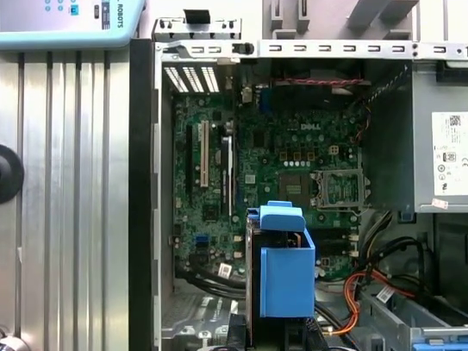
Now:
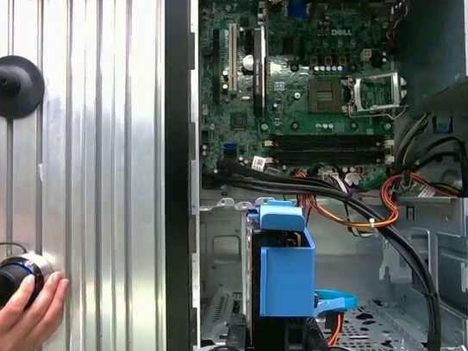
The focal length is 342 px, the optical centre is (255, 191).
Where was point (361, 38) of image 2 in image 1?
[329, 132]
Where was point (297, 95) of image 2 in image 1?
[267, 188]
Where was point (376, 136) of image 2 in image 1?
[342, 230]
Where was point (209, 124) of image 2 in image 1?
[182, 216]
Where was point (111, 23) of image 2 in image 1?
[89, 112]
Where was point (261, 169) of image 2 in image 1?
[227, 276]
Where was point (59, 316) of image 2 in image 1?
out of view
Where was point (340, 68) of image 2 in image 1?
[308, 163]
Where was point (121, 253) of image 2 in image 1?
[97, 336]
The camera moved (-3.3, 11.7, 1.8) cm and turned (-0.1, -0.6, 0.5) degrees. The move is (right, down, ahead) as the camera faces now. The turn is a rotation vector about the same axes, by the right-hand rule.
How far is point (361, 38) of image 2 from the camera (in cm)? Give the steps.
Same point in image 1: (329, 132)
Lens distortion: small
Without the rotation = (329, 132) rotated by (0.1, 0.6, -0.5) degrees = (332, 131)
Disparity in y = 131 - 38 = 93 px
Pixels from centre = 131 - 191 = -60 px
Depth = (focal length × move down - pixels from centre × move ahead) / disparity = (342 × 11.7 - (-60) × 1.8) / 93 = (4001.4 - (-108)) / 93 = 4109.4 / 93 = 44.2 cm
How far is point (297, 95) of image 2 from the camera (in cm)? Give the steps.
Same point in image 1: (267, 188)
Lens distortion: small
Without the rotation = (267, 188) rotated by (0.1, 0.6, -0.5) degrees = (271, 187)
Disparity in y = 187 - 95 = 92 px
Pixels from centre = 187 - 191 = -4 px
Depth = (focal length × move down - pixels from centre × move ahead) / disparity = (342 × 11.7 - (-4) × 1.8) / 92 = (4001.4 - (-7.2)) / 92 = 4008.6 / 92 = 43.6 cm
